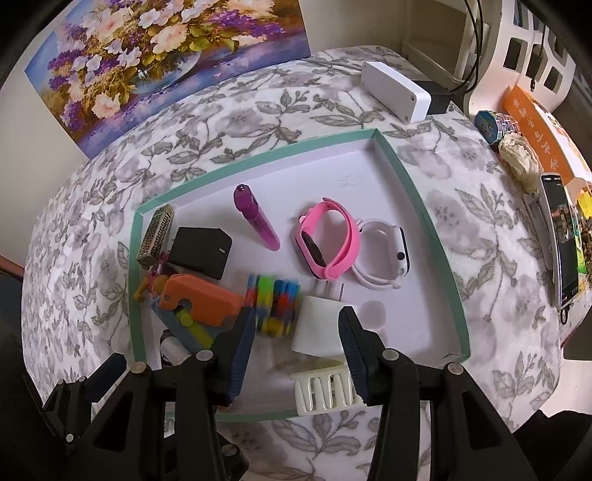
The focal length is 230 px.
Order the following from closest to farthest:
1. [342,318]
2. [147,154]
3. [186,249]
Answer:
[342,318] < [186,249] < [147,154]

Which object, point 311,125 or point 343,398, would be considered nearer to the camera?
point 343,398

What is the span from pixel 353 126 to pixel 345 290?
194mm

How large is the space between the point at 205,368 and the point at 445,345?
0.595 feet

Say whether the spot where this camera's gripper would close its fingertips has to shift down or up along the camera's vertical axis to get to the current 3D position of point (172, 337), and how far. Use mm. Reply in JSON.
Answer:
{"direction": "down", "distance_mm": 29}

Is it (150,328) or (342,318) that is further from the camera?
(150,328)

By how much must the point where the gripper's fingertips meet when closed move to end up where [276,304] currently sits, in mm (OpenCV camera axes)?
(-15, -1, 31)

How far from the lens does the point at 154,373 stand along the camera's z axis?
6.8cm

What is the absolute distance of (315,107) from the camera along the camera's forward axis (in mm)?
257

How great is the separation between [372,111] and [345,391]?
0.995ft

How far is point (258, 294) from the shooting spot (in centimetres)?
15.9

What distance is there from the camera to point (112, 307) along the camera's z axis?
0.718 ft

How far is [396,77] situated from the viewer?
199 millimetres

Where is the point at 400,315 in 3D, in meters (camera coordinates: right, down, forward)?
(0.086, 0.050, 0.166)

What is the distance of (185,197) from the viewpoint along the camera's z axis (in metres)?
0.229

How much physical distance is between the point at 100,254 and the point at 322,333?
334 millimetres

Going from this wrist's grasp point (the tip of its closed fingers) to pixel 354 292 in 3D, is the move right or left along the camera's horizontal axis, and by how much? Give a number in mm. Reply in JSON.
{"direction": "right", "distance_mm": 47}

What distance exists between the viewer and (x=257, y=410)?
15.8 cm

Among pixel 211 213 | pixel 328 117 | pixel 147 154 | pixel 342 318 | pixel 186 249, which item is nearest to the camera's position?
pixel 342 318

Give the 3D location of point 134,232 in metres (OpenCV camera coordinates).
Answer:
(-0.182, -0.025, 0.212)

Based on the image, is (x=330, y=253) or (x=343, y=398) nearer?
(x=343, y=398)

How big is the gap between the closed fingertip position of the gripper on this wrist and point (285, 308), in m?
0.031

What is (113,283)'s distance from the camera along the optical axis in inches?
9.05

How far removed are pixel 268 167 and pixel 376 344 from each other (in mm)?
196

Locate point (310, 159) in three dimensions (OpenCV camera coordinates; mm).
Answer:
(16, -99, 222)

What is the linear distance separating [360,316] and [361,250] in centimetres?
5.5

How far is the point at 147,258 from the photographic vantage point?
0.181 metres
